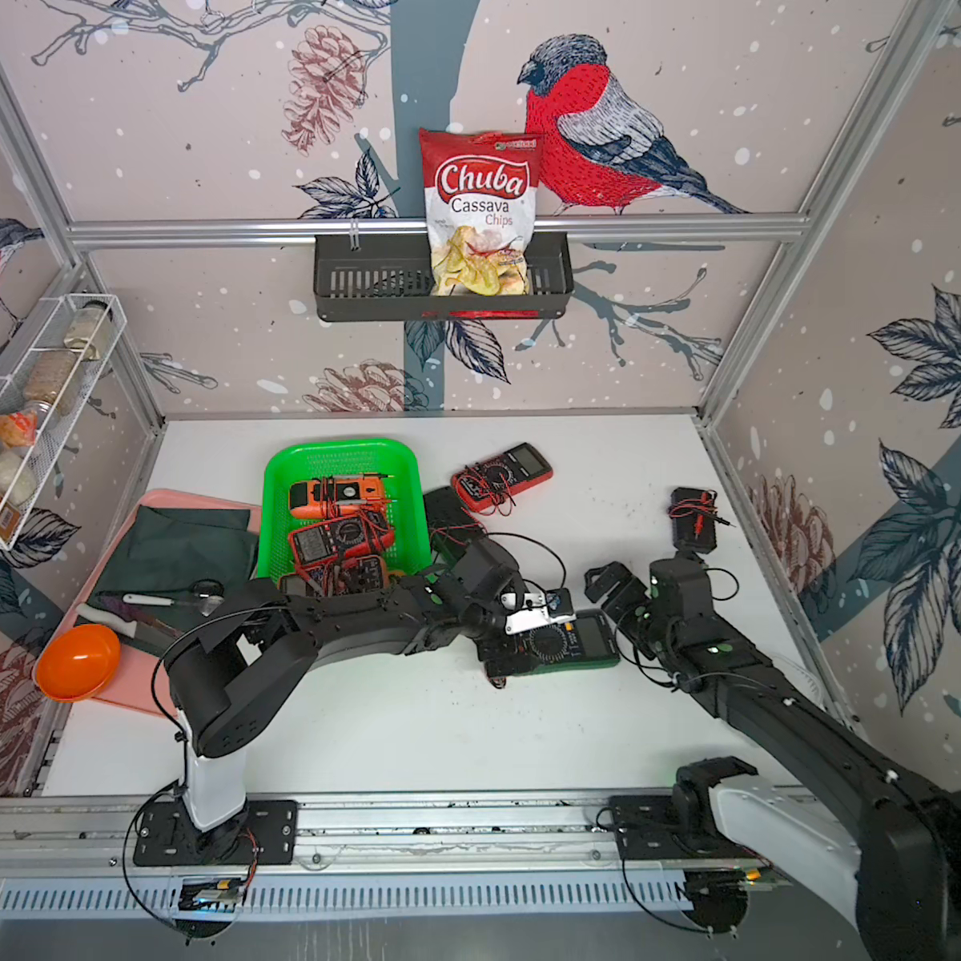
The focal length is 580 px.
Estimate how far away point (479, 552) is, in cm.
69.3
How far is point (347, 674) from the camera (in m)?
0.892
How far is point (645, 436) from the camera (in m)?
1.204
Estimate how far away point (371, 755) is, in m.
0.835
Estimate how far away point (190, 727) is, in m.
0.514
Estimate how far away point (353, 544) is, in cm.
96.6
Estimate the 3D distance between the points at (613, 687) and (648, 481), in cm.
41.4
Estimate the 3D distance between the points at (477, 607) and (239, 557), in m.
0.459
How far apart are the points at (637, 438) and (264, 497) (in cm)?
76.1
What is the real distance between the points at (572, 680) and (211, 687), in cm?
58.7
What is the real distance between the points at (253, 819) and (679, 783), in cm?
52.9
